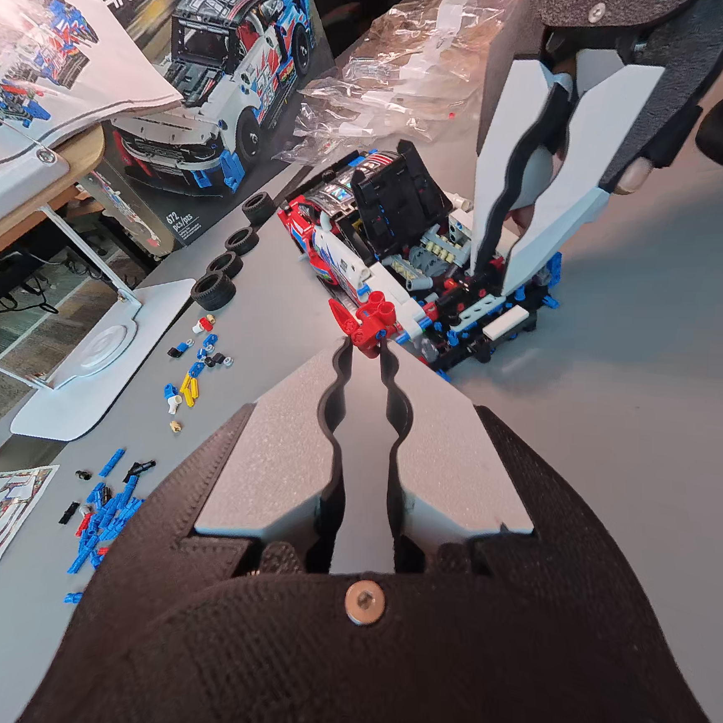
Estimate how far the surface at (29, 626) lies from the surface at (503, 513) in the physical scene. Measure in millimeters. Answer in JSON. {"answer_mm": 311}
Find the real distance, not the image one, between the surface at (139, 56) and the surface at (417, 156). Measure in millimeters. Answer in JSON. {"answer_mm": 417}
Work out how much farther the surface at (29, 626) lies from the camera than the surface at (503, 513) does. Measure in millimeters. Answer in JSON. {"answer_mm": 144}
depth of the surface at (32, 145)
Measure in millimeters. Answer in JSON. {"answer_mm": 298}
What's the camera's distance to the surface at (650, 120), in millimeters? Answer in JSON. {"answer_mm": 131}
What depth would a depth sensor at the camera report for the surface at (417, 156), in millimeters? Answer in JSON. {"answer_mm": 204}
